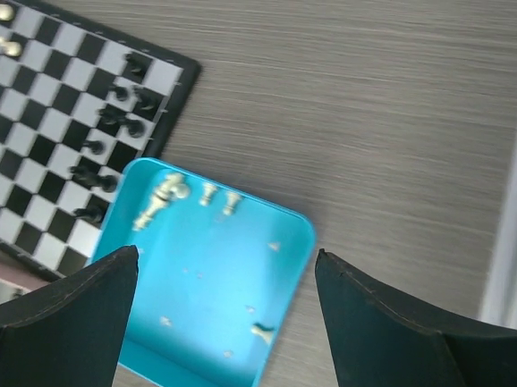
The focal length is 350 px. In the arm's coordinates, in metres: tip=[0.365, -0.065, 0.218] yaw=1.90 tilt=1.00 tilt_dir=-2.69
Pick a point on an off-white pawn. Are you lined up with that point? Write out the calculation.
Off-white pawn: pixel (11, 48)
Spot straight below the gripper: (266, 255)
Offset right in the picture ≈ -0.292 m
Offset up in the picture ≈ 0.236 m
Picture right, in the arm's axes = (cos(yaw), sin(yaw)) = (cos(1.90), sin(1.90)) = (-0.323, 0.946)
Picture up, in the arm's axes = (-sin(yaw), cos(yaw)) = (-0.946, -0.323)
Move = offset right × picture right + offset up × picture up = -0.292 × (-0.323, 0.946) + 0.236 × (-0.946, -0.323) = (-0.129, -0.352) m
Target = tip + move = (0.365, -0.065) + (-0.129, -0.352) = (0.236, -0.417) m
Distance to move = √((-0.129)² + (-0.352)²) = 0.375 m
Lined up (within 0.02 m)? 0.375 ≥ 0.02, so no
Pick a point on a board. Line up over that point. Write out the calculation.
Board: pixel (37, 102)
Spot straight below the gripper: (266, 255)
Offset right in the picture ≈ -0.259 m
Offset up in the picture ≈ 0.172 m
Picture right, in the arm's axes = (cos(yaw), sin(yaw)) = (cos(1.90), sin(1.90)) = (-0.323, 0.946)
Picture up, in the arm's axes = (-sin(yaw), cos(yaw)) = (-0.946, -0.323)
Move = offset right × picture right + offset up × picture up = -0.259 × (-0.323, 0.946) + 0.172 × (-0.946, -0.323) = (-0.079, -0.301) m
Target = tip + move = (0.365, -0.065) + (-0.079, -0.301) = (0.286, -0.366) m
Distance to move = √((-0.079)² + (-0.301)²) = 0.311 m
Already lined up (within 0.02 m)? 0.311 ≥ 0.02, so no
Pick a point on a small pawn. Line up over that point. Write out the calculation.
Small pawn: pixel (229, 207)
Spot straight below the gripper: (266, 255)
Offset right in the picture ≈ -0.035 m
Offset up in the picture ≈ 0.047 m
Picture right, in the arm's axes = (cos(yaw), sin(yaw)) = (cos(1.90), sin(1.90)) = (-0.323, 0.946)
Picture up, in the arm's axes = (-sin(yaw), cos(yaw)) = (-0.946, -0.323)
Move = offset right × picture right + offset up × picture up = -0.035 × (-0.323, 0.946) + 0.047 × (-0.946, -0.323) = (-0.033, -0.048) m
Target = tip + move = (0.365, -0.065) + (-0.033, -0.048) = (0.332, -0.113) m
Distance to move = √((-0.033)² + (-0.048)²) = 0.058 m
Already lined up (within 0.02 m)? 0.058 ≥ 0.02, so no
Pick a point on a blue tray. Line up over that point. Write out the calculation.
Blue tray: pixel (219, 274)
Spot straight below the gripper: (266, 255)
Offset right in the picture ≈ -0.048 m
Offset up in the picture ≈ -0.020 m
Picture right, in the arm's axes = (cos(yaw), sin(yaw)) = (cos(1.90), sin(1.90)) = (-0.323, 0.946)
Picture up, in the arm's axes = (-sin(yaw), cos(yaw)) = (-0.946, -0.323)
Move = offset right × picture right + offset up × picture up = -0.048 × (-0.323, 0.946) + (-0.020) × (-0.946, -0.323) = (0.034, -0.039) m
Target = tip + move = (0.365, -0.065) + (0.034, -0.039) = (0.399, -0.104) m
Distance to move = √(0.034² + (-0.039)²) = 0.052 m
Already lined up (within 0.02 m)? 0.052 ≥ 0.02, so no
